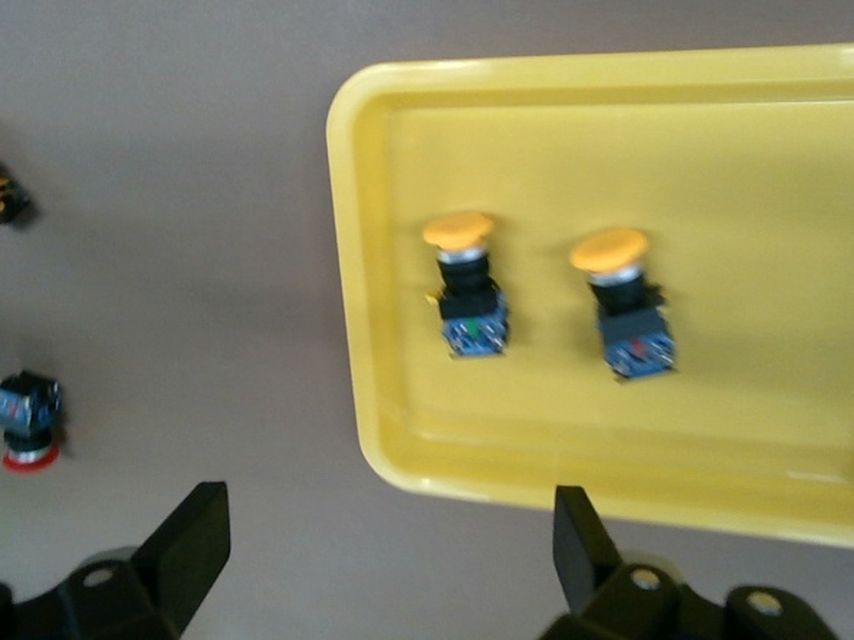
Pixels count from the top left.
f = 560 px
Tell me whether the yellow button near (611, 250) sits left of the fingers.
No
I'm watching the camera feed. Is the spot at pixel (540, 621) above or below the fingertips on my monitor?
Below
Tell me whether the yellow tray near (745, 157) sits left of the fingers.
No
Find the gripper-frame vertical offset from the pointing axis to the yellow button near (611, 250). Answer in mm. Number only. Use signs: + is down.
-69
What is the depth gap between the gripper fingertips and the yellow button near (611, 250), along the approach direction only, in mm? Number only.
125
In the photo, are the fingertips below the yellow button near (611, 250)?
Yes
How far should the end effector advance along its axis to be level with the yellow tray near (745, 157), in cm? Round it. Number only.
13
